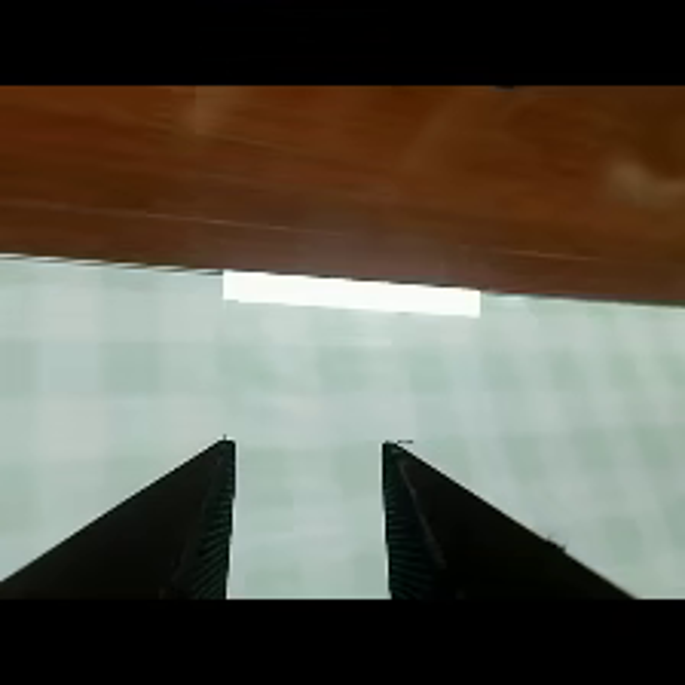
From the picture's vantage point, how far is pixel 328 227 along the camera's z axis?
19.03 inches

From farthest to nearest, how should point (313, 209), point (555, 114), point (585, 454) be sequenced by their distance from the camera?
1. point (585, 454)
2. point (313, 209)
3. point (555, 114)

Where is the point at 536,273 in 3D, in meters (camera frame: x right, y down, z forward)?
(0.184, -0.068, 0.622)

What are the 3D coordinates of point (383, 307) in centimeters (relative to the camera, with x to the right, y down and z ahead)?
(5.1, -3.7, 58.3)

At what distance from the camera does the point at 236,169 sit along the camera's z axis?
39.2 cm

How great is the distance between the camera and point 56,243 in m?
0.454

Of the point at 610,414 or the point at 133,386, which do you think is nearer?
the point at 133,386

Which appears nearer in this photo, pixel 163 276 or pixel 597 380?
pixel 163 276

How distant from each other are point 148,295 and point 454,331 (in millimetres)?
255

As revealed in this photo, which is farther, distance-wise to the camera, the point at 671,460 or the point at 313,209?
the point at 671,460

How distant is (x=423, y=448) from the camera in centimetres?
53.8

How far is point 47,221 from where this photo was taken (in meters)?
0.423

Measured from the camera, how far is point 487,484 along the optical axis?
55.0cm

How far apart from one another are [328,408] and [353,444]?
0.031 meters

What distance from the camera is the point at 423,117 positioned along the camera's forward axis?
1.206ft

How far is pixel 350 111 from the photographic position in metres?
0.354

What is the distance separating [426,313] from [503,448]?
12.4cm

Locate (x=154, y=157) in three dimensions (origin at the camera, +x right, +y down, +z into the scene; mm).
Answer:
(-83, -100, 371)

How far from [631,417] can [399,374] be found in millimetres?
248

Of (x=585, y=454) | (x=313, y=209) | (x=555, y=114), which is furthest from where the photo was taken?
(x=585, y=454)

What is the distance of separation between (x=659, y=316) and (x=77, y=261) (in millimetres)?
583

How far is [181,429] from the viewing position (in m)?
0.458

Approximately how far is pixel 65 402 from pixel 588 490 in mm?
411
